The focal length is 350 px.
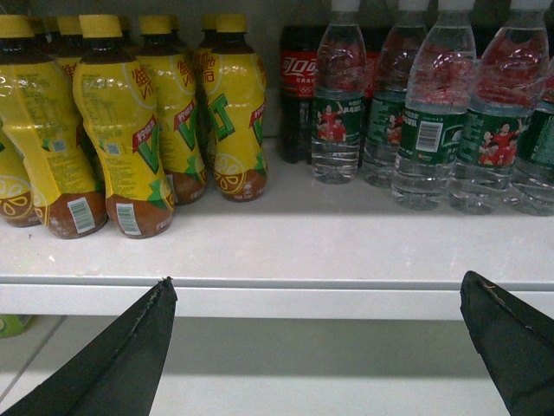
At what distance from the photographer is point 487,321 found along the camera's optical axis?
0.288ft

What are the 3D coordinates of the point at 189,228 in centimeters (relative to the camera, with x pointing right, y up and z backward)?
(-10.5, -1.4, -38.4)

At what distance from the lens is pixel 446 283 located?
1.014 ft

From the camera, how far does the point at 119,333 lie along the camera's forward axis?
0.075 metres

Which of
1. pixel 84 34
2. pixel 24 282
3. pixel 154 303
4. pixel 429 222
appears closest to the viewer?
pixel 154 303

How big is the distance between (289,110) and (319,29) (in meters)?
0.110

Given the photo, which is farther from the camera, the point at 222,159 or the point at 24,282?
the point at 222,159

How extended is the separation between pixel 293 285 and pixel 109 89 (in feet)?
0.745

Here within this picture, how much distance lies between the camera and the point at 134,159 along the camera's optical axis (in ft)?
1.047

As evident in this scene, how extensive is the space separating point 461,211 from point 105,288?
0.393 metres

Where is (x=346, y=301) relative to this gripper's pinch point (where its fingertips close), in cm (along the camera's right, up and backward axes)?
(4.7, -5.4, -20.7)

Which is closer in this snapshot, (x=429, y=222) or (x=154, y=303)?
(x=154, y=303)

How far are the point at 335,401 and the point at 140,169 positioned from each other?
0.391m

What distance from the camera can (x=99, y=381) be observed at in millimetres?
63

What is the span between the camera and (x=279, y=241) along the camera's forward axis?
1.193 ft

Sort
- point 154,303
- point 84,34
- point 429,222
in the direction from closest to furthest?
1. point 154,303
2. point 84,34
3. point 429,222

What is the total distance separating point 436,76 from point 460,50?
0.031 metres

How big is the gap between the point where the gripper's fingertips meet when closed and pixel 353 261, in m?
0.242

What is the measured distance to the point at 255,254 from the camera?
344mm

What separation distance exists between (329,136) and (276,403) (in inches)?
14.40

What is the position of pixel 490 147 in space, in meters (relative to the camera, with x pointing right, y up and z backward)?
(0.217, 0.071, -0.360)

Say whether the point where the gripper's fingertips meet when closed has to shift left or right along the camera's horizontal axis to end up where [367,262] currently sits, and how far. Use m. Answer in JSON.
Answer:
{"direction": "right", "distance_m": 0.072}

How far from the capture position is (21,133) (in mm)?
300

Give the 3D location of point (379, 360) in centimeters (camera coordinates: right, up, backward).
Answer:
(14.7, -22.2, -52.7)

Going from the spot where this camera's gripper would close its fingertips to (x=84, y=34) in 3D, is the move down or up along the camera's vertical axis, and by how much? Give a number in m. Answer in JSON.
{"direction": "up", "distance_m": 0.171}

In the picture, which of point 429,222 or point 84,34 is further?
point 429,222

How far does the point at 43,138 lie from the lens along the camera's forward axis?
30.7 centimetres
